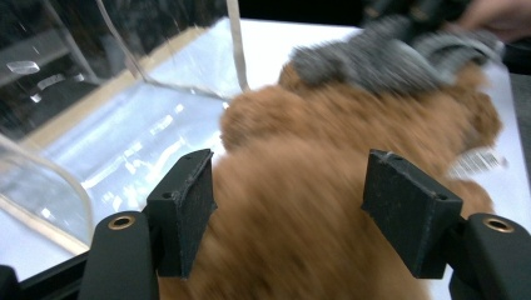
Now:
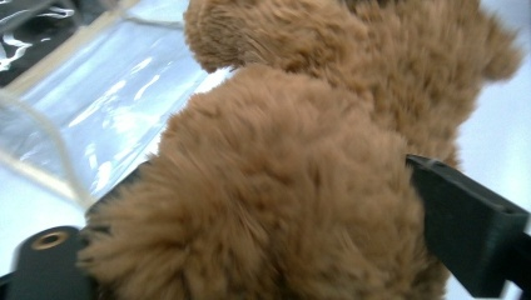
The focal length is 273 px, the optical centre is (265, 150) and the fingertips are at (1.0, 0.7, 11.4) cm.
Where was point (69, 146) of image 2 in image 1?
[92, 199]
